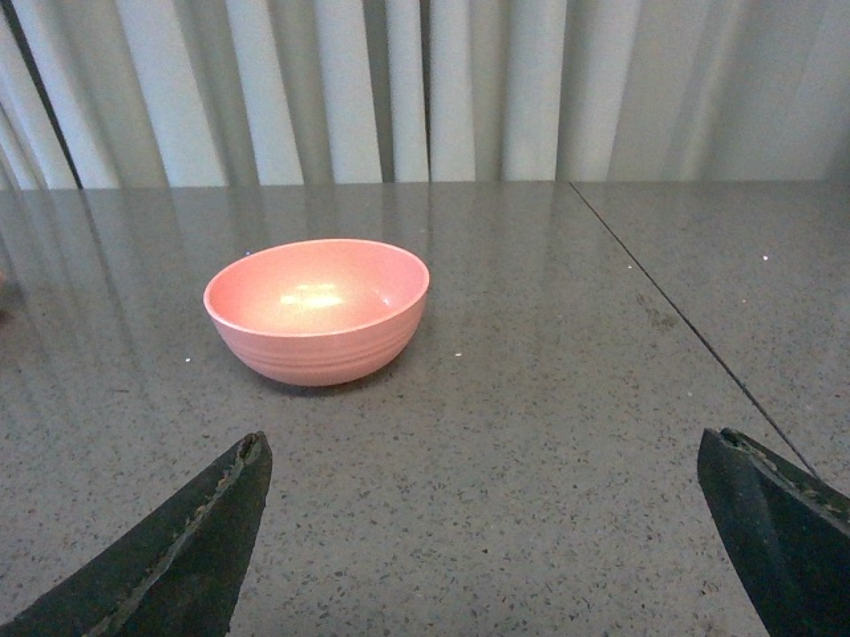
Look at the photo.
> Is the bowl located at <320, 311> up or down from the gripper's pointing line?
down
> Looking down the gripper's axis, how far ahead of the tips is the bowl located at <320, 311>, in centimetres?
26.5 centimetres
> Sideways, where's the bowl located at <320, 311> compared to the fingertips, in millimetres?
left by 86 millimetres
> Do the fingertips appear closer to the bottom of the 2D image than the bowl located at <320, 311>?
yes
